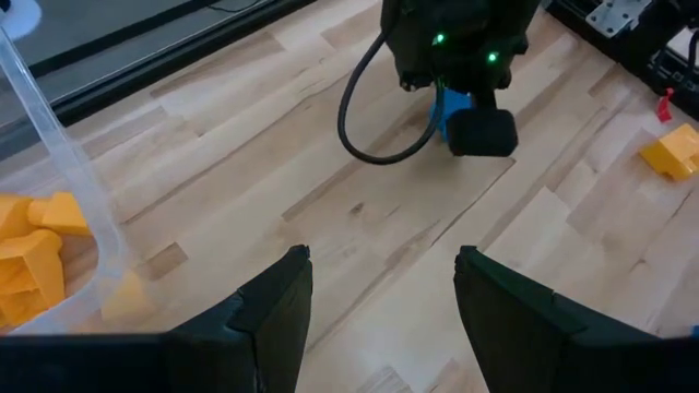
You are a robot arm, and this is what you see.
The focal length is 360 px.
[request] I need the image direction: is the orange block located at (33,285) up or down from the yellow plastic block located at (55,214) in this shot?
[reply] down
[request] Would you say the gripper sits to the left of the orange block located at (33,285)? Return a boolean.
[reply] false
[request] Is your hand currently to the left of the yellow plastic block located at (55,214)? Return a boolean.
[reply] false
[request] Can you tell me whether moving the gripper 39 centimeters forward would leave its fingertips short of the yellow plastic block located at (55,214)? Return a boolean.
[reply] false
